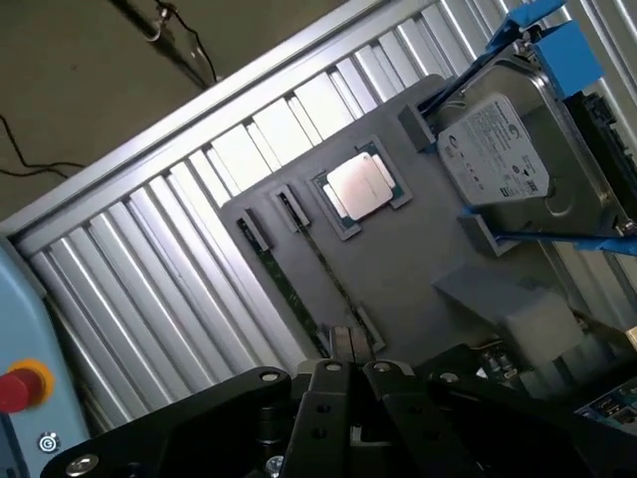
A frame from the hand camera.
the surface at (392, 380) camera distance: 10.8 cm
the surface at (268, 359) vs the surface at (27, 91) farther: the surface at (27, 91)
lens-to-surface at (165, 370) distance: 33.1 cm
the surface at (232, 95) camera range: 31.4 cm
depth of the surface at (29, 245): 32.3 cm
